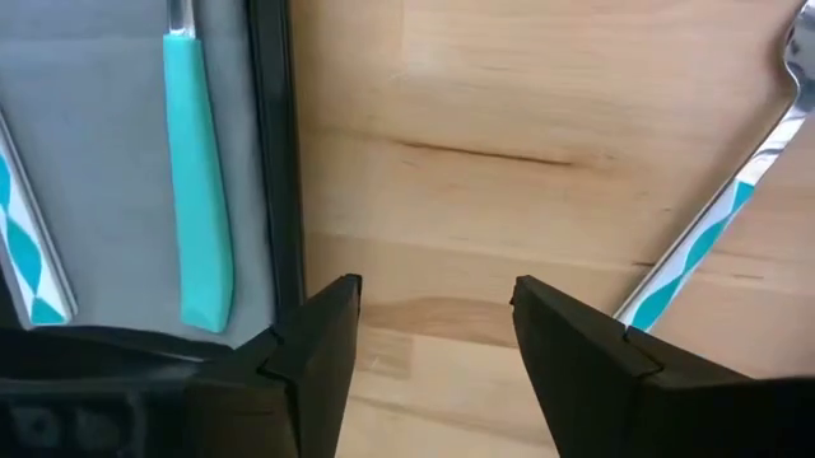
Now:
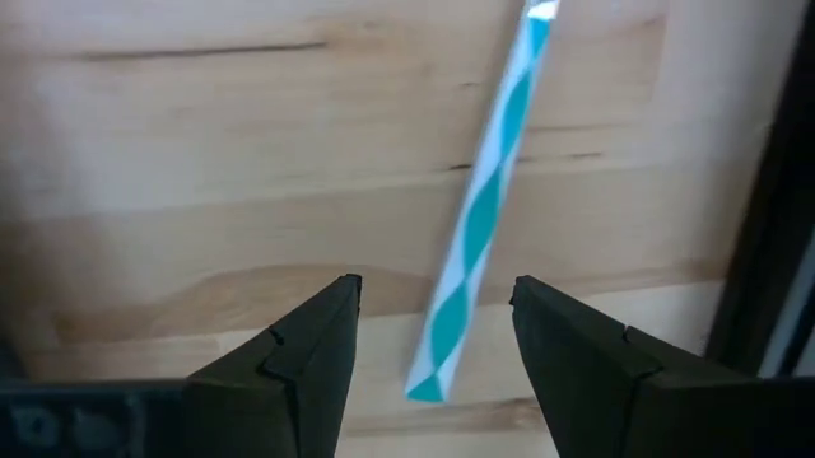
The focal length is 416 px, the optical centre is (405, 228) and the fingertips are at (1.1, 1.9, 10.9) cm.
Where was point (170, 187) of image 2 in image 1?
[423, 232]
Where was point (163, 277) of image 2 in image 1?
[394, 289]
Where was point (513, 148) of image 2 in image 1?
[699, 261]
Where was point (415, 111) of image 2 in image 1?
[621, 219]
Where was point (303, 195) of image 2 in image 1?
[513, 257]
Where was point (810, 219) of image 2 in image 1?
out of view
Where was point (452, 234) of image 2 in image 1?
[622, 308]
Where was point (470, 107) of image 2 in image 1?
[662, 225]
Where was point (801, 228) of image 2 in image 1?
out of view
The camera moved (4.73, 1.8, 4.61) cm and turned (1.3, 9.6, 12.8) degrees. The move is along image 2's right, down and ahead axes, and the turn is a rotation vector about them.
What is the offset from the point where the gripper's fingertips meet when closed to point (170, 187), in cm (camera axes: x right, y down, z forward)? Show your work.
Match in image 1: (423, 232)
Lens distortion: small
Corrected for the turn = (423, 232) rotated by (-1.3, -9.6, -12.8) degrees = (355, 245)
Parallax in x = 355 - 170 = 185 px
Pixels from centre = 355 - 405 = -50 px
Depth = (focal length * move right - pixels from centre * move ahead) / parallax = (416 * 4.73 - (-50) * 4.61) / 185 = (1967.68 - (-230.5)) / 185 = 2198.18 / 185 = 11.9 cm
Right of the camera = (x - centre x) * depth / focal length = (170 - 405) * 11.9 / 416 = -6.7 cm
Down from the camera = (y - centre y) * depth / focal length = (187 - 228) * 11.9 / 416 = -1.2 cm
From the fingertips = (right, down, depth) - fingertips = (-6.7, -1.2, 11.9) - (1.1, 1.9, 10.9) = (-7.8, -3.1, 1.0) cm
Is that point where the fingertips would close? no
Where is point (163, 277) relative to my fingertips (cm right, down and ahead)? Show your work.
Match in image 1: (394, 289)
Lens distortion: small
Corrected for the turn = (394, 289) rotated by (-1.3, -9.6, -12.8) degrees = (339, 308)
Parallax in x = 339 - 163 = 176 px
Pixels from centre = 339 - 405 = -66 px
Depth = (focal length * move right - pixels from centre * move ahead) / parallax = (416 * 4.73 - (-66) * 4.61) / 176 = (1967.68 - (-304.26)) / 176 = 2271.94 / 176 = 12.9 cm
Right of the camera = (x - centre x) * depth / focal length = (163 - 405) * 12.9 / 416 = -7.5 cm
Down from the camera = (y - centre y) * depth / focal length = (277 - 228) * 12.9 / 416 = 1.5 cm
From the fingertips = (right, down, depth) - fingertips = (-7.5, 1.5, 12.9) - (1.1, 1.9, 10.9) = (-8.6, -0.4, 2.0) cm
Is that point where the fingertips would close? no
